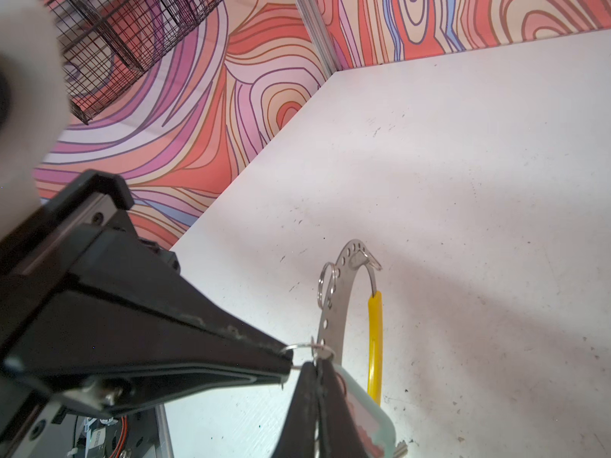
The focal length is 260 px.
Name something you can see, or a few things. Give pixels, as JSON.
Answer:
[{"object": "pale translucent tag", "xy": [376, 420]}, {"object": "keyring", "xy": [320, 288]}, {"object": "yellow sleeve", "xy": [374, 344]}]

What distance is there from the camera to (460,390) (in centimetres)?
19.3

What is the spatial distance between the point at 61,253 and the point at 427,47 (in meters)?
0.663

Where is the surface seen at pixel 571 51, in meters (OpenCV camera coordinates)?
(0.351, -0.218, 0.326)

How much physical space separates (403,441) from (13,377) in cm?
22.7

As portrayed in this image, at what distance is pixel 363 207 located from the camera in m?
0.357

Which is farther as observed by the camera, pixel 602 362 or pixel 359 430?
pixel 602 362

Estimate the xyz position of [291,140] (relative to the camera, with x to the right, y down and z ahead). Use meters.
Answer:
(-0.032, -0.196, 0.606)

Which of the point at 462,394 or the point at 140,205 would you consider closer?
the point at 462,394

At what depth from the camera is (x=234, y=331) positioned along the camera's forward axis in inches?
3.69

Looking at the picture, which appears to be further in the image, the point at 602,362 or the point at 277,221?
the point at 277,221

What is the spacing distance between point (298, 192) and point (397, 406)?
0.336 metres

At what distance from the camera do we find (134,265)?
9.1 centimetres

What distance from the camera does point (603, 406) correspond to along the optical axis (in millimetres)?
153

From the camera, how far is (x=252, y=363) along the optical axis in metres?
0.093

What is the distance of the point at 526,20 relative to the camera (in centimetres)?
39.2

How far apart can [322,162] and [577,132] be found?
0.336m

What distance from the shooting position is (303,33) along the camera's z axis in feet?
2.222
